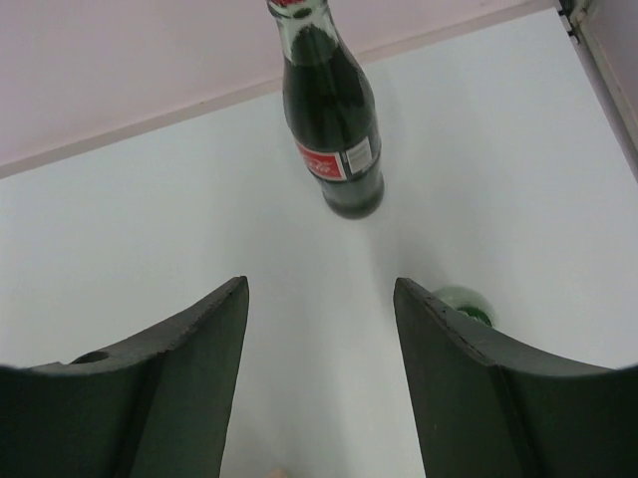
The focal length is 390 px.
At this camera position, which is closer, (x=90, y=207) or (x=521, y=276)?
(x=521, y=276)

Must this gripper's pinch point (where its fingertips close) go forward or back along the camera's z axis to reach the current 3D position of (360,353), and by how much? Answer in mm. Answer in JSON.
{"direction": "forward", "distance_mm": 241}

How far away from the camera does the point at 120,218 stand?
47.8cm

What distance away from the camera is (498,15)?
0.455 m

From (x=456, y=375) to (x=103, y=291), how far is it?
478 millimetres

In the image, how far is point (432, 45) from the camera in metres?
0.456

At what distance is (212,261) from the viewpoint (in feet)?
1.452

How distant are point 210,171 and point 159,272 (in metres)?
0.133

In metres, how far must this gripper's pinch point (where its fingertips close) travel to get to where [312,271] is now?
0.270

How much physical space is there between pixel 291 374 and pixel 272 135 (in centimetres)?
27.3

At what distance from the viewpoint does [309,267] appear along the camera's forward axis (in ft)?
1.380

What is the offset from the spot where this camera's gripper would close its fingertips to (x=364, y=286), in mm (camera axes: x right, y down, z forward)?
(44, 29, 256)

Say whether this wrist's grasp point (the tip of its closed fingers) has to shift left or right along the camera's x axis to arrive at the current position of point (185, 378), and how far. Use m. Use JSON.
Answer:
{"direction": "left", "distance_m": 0.029}

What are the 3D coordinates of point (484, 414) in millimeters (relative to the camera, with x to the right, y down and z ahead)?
(28, 30, 66)

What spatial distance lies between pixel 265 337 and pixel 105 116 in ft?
1.127

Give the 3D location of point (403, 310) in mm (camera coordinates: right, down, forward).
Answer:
(27, 23, 133)

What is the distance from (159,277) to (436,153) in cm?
34.3

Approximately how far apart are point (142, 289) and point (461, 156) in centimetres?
38.9

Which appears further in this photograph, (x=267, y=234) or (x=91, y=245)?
(x=91, y=245)

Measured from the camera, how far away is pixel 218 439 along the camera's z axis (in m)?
0.110

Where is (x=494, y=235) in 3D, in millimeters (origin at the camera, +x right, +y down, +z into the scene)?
(173, -6, 393)

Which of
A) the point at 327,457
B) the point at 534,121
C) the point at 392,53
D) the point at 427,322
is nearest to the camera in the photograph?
the point at 427,322

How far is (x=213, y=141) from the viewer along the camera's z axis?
47.9 centimetres

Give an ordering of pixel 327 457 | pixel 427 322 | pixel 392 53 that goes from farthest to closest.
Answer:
pixel 392 53 > pixel 327 457 > pixel 427 322

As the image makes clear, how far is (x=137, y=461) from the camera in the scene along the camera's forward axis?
0.068 meters

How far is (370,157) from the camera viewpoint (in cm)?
28.9
